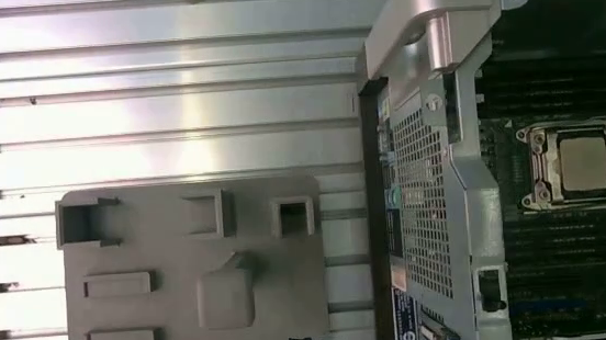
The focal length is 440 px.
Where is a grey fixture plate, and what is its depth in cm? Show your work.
Pixel: (172, 253)
Edges: (67, 315), (327, 292)
Apparent size = √((327 − 67)² + (315 − 292)²) = 261 px
Actual size ≈ 21.6 cm
Depth = focal length × actual size / apparent size = 440 × 21.6 / 261 = 36.4 cm
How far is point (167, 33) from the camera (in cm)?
37.7
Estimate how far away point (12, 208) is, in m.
0.369
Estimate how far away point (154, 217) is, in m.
0.364
